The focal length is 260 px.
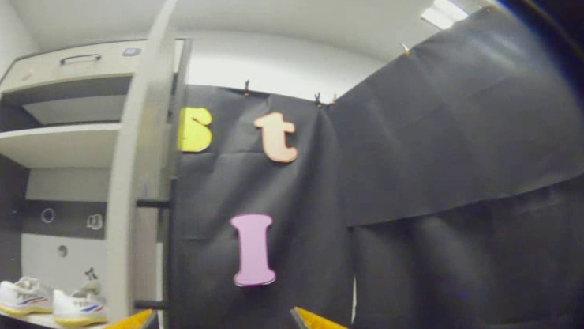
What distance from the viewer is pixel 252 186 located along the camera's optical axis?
3.294ft

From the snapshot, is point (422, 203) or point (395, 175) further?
point (395, 175)

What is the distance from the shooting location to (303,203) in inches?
42.07

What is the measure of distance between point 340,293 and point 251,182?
0.666 m

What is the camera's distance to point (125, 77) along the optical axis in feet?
1.504

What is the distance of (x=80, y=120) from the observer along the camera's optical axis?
564mm

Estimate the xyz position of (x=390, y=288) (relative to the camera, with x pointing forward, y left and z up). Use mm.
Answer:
(841, -424, -506)

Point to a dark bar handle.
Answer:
(170, 257)

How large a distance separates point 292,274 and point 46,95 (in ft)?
3.582

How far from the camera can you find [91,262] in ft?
1.562

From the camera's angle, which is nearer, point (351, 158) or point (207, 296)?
point (207, 296)

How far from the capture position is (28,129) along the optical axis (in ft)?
1.447

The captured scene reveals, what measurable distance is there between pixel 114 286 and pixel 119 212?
60mm

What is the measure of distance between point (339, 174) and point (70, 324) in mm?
1155

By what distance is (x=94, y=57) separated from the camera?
1.417 feet

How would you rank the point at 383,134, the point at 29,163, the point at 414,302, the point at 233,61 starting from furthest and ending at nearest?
the point at 233,61 > the point at 383,134 > the point at 414,302 > the point at 29,163

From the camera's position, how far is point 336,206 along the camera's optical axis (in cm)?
110.8

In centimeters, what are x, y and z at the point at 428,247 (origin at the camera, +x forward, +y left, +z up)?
(76.0, -50.0, -28.1)
